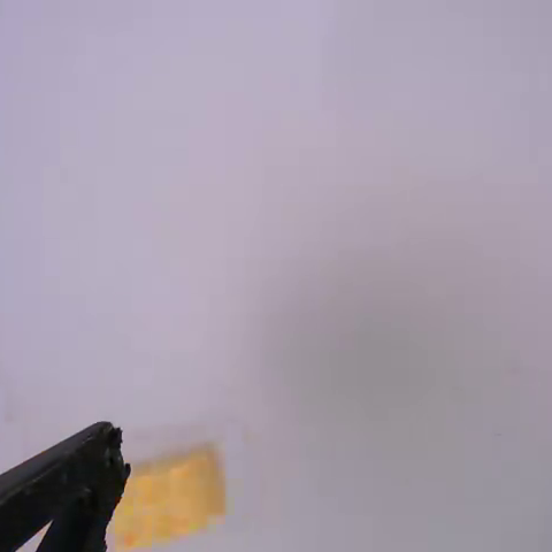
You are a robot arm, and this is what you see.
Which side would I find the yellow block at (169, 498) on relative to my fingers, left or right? Left
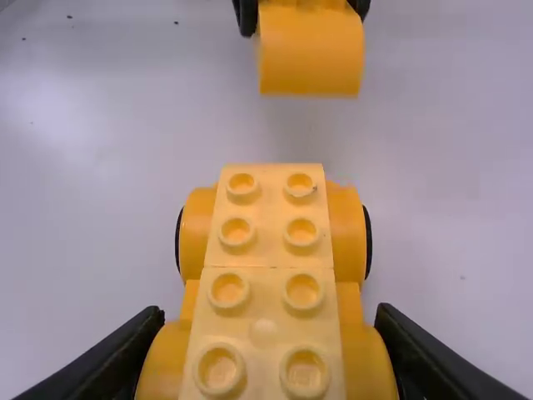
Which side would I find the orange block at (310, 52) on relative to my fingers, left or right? Right
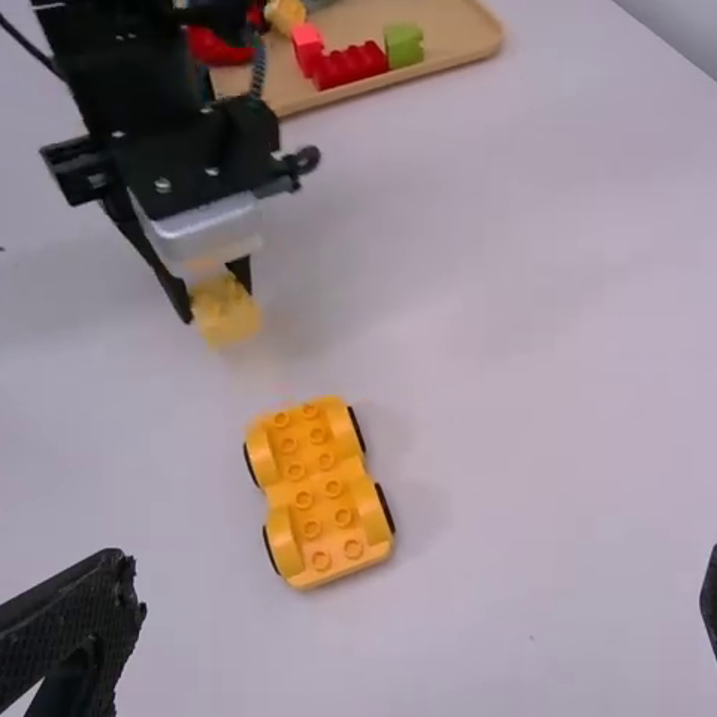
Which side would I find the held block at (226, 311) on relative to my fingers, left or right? Left
